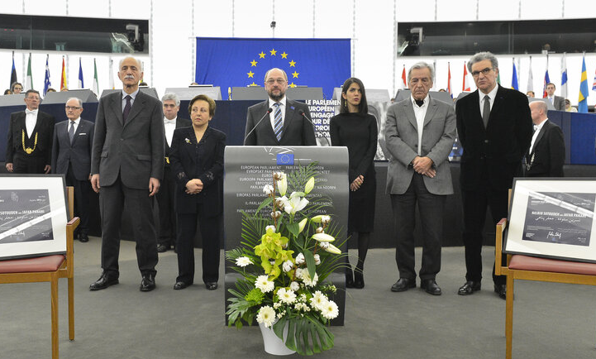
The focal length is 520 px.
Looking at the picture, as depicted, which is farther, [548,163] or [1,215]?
[548,163]

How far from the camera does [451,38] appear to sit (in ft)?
48.7

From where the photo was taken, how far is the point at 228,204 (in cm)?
284

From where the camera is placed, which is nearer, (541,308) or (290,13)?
(541,308)

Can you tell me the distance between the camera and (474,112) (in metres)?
3.72

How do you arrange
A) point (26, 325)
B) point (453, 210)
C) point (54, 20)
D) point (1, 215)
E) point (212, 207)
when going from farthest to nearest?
point (54, 20), point (453, 210), point (212, 207), point (26, 325), point (1, 215)

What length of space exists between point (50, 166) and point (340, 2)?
35.7 feet

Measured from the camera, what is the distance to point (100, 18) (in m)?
14.5

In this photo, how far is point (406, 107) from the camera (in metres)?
3.88

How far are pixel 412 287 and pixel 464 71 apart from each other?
11654 mm

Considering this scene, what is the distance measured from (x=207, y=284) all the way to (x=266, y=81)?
5.11 ft

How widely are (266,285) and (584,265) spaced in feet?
4.87

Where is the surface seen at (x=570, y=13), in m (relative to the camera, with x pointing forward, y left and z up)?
(15.04, -7.83, 4.76)

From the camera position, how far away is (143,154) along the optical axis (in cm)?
390

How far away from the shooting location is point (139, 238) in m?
3.97

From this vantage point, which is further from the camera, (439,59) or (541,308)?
(439,59)

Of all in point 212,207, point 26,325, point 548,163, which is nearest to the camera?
point 26,325

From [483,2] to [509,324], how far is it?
1484cm

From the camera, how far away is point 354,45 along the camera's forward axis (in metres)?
14.7

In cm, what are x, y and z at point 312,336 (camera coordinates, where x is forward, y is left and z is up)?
(240, -6, -72)

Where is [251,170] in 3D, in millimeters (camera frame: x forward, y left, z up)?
(2868, 254, 48)

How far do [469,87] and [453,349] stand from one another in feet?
40.4

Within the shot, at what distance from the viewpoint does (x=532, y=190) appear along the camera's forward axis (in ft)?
8.86
